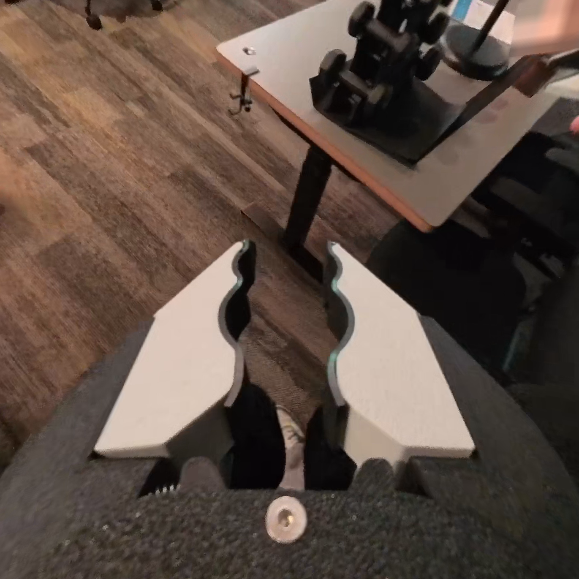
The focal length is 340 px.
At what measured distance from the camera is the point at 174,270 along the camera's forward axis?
1375mm

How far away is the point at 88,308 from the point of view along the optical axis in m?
1.26

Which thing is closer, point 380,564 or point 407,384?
point 380,564

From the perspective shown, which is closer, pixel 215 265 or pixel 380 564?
pixel 380 564

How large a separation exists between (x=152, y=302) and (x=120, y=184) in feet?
1.95

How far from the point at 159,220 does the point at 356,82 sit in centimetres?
100.2

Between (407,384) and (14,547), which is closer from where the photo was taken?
(14,547)

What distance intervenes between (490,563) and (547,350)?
3.343 feet

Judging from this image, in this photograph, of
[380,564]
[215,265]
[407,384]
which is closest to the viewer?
[380,564]

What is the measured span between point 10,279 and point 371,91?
137.4 centimetres

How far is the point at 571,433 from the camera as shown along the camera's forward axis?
0.678 ft

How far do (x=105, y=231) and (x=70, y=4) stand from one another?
1.59m

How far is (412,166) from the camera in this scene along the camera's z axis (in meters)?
0.85

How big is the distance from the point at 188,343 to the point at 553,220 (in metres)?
1.13

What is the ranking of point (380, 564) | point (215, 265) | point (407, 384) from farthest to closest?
point (215, 265) → point (407, 384) → point (380, 564)

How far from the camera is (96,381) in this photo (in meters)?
0.08

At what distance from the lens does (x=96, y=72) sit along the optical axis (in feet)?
5.74

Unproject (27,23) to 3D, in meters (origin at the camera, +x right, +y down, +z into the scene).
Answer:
(-1.420, -1.438, 1.815)

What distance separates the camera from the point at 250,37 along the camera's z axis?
94.7cm

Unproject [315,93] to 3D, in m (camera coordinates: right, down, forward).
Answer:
(0.063, -0.497, 0.848)

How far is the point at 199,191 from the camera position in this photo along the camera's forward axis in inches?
61.16

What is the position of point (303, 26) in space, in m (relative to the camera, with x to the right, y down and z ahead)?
(0.041, -0.797, 1.012)

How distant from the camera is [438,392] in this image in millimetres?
74
